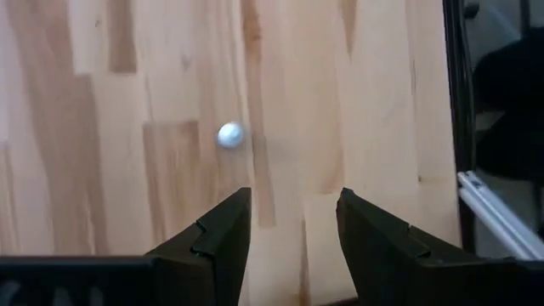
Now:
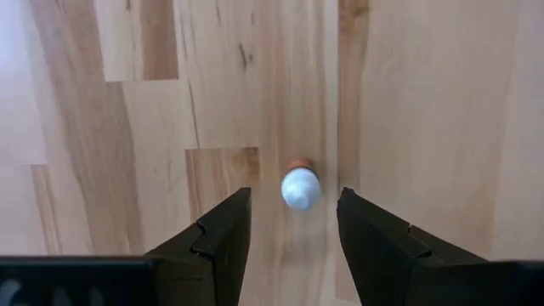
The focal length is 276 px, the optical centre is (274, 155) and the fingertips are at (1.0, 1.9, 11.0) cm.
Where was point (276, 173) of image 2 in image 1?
[211, 137]
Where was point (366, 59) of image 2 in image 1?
[262, 68]
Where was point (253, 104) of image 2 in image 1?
[192, 92]
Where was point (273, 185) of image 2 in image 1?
[209, 145]
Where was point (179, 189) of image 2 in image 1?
[137, 154]
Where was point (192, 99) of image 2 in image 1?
[148, 88]
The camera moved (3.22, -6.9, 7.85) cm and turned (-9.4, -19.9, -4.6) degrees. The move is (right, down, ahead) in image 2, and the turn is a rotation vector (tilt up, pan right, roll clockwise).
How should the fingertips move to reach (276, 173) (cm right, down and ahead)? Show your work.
Same point in image 1: (211, 137)
Lens distortion: small
Corrected for the turn = (211, 137) rotated by (9.4, 19.9, 4.6) degrees = (311, 90)
Disparity in y = 90 − 173 = -83 px
Pixels from centre = 90 − 155 = -65 px
Depth = (focal length × move down − pixels from centre × move ahead) ÷ disparity = (276 × (-6.9) − (-65) × 7.85) ÷ (-83) = (-1904.4 − (-510.25)) ÷ (-83) = -1394.15 ÷ (-83) = 16.8 cm
Right of the camera = (x − centre x) × depth ÷ focal length = (276 − 274) × 16.8 ÷ 276 = 0.1 cm
Down from the camera = (y − centre y) × depth ÷ focal length = (173 − 155) × 16.8 ÷ 276 = 1.1 cm
From the fingertips = (right, down, depth) − fingertips = (0.1, 1.1, 16.8) − (1.0, 1.9, 11.0) = (-0.9, -0.8, 5.8) cm
Would the fingertips close on that exact spot? no
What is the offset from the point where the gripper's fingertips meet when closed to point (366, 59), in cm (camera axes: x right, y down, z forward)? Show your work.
Same point in image 1: (262, 68)
Lens distortion: small
Corrected for the turn = (262, 68) rotated by (9.4, 19.9, 4.6) degrees = (374, 12)
Disparity in y = 12 − 59 = -47 px
Pixels from centre = 12 − 155 = -143 px
Depth = (focal length × move down − pixels from centre × move ahead) ÷ disparity = (276 × (-6.9) − (-143) × 7.85) ÷ (-47) = (-1904.4 − (-1122.55)) ÷ (-47) = -781.85 ÷ (-47) = 16.6 cm
Right of the camera = (x − centre x) × depth ÷ focal length = (366 − 274) × 16.6 ÷ 276 = 5.5 cm
Down from the camera = (y − centre y) × depth ÷ focal length = (59 − 155) × 16.6 ÷ 276 = -5.8 cm
From the fingertips = (right, down, depth) − fingertips = (5.5, -5.8, 16.6) − (1.0, 1.9, 11.0) = (4.5, -7.7, 5.6) cm
Would the fingertips close on that exact spot? no
